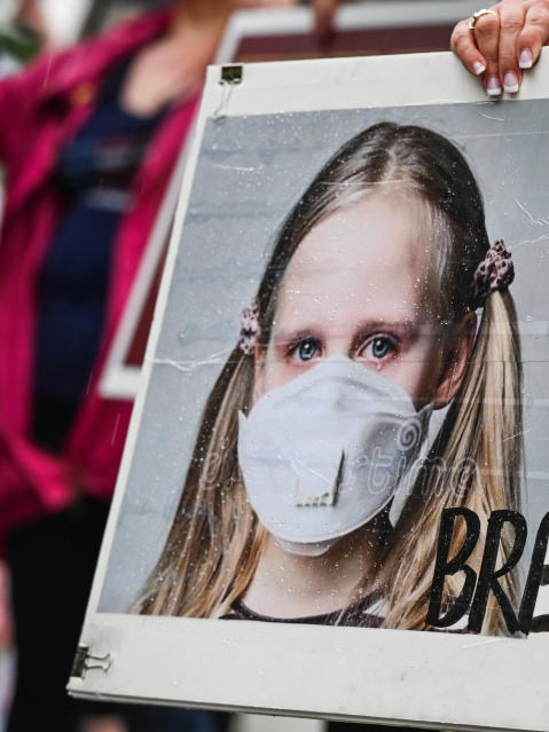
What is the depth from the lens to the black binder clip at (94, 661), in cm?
591.5
